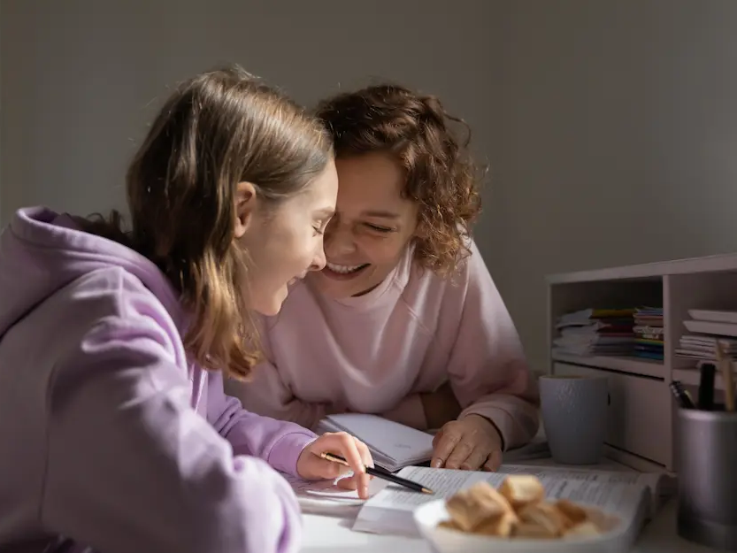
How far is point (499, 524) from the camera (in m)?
0.589
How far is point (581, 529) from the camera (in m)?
0.589
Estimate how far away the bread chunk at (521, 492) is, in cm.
63.7
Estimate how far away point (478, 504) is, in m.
0.604
